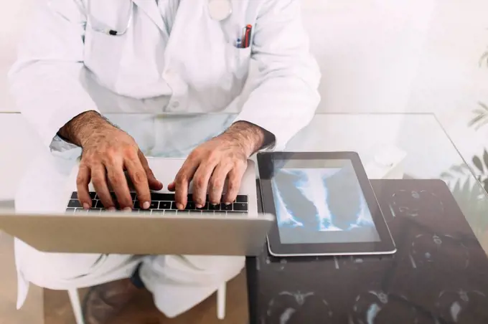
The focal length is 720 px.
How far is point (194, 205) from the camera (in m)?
1.01
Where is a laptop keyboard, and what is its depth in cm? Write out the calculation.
Position in the image: (163, 206)
Edges: (67, 204), (247, 207)
Span in the image = sqrt((247 - 67)^2 + (207 - 204)^2) = 180 px
True span ≈ 25.3 cm
Depth = focal length * true span / span in the image = 720 * 25.3 / 180 = 101.2 cm
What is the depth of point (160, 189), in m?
1.05
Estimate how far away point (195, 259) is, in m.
0.99
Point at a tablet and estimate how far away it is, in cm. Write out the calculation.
Position in the image: (321, 205)
Edges: (257, 165), (395, 249)
Span in the image = sqrt((395 - 257)^2 + (249 - 165)^2) = 162 px
True span ≈ 24.0 cm
Depth = focal length * true span / span in the image = 720 * 24.0 / 162 = 106.7 cm
